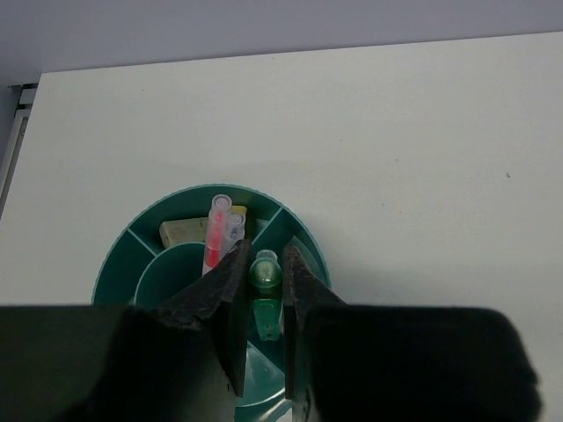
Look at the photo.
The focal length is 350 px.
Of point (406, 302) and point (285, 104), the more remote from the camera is point (285, 104).
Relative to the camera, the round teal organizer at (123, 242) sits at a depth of 22.4 cm.
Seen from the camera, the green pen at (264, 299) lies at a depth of 11.9 cm.
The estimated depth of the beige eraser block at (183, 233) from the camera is 24.9 cm.
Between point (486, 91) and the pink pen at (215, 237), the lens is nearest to the pink pen at (215, 237).
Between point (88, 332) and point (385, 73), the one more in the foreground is point (88, 332).
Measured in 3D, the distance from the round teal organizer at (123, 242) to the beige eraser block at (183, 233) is 4.1 cm.
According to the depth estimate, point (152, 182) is 34.2 cm from the camera.
